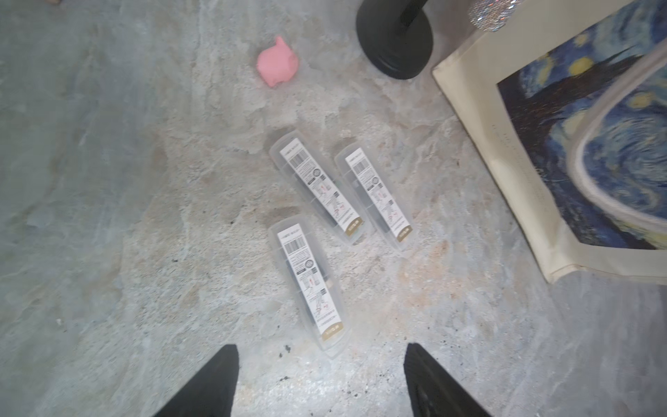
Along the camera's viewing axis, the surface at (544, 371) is 0.34 metres out.
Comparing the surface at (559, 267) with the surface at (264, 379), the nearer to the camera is the surface at (264, 379).
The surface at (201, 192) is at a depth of 0.22 metres.
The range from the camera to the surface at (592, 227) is 0.27 metres.
